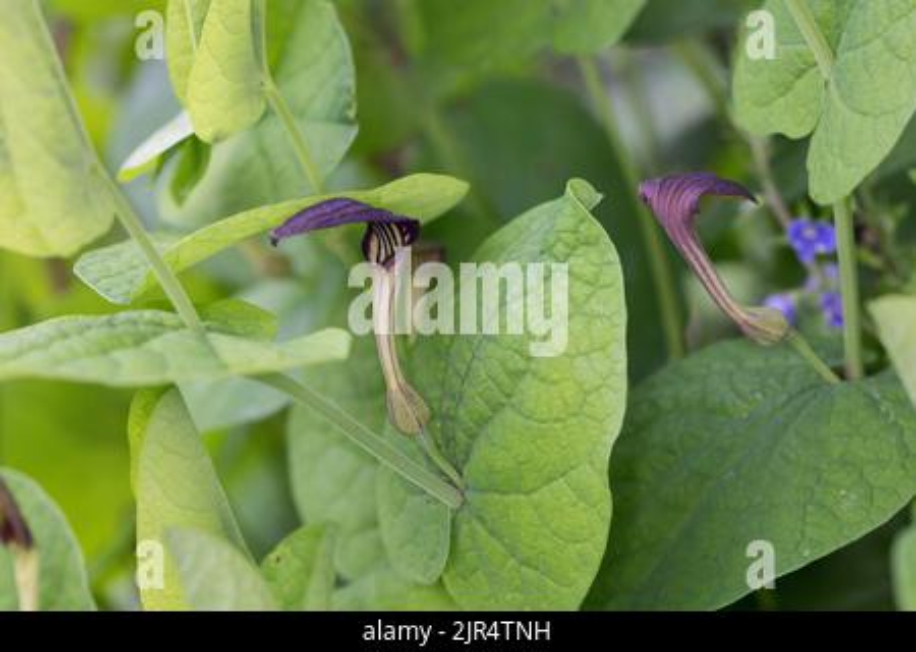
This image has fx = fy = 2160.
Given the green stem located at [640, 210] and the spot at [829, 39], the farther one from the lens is the green stem located at [640, 210].
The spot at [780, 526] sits 332 mm from the camera.
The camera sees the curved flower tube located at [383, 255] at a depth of 334 mm.
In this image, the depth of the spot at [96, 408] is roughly 520 mm.
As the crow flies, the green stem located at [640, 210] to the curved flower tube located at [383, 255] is 160 mm.
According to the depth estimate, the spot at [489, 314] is 337 mm from the camera.
